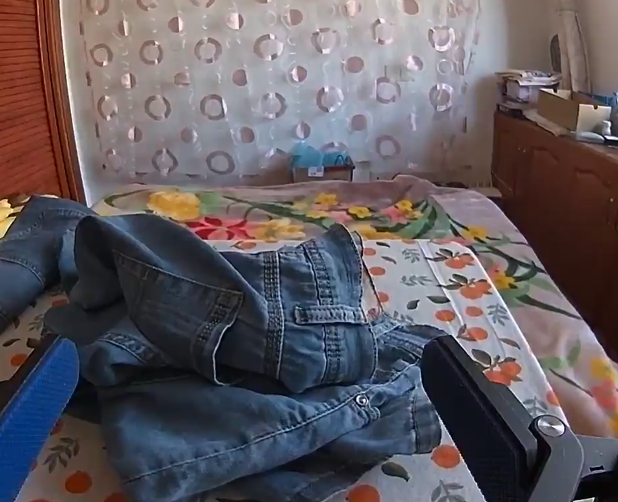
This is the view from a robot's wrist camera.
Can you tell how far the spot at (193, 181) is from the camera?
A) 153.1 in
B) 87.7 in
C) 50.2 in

B)

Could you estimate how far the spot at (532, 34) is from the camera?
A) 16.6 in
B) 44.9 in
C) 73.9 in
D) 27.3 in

C)

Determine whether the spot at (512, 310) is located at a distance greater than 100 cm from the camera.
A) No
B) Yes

A)

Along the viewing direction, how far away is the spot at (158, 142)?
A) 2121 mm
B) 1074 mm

A)

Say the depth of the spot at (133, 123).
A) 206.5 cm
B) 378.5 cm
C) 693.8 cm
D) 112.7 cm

A)

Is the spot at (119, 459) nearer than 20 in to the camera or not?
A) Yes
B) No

A)

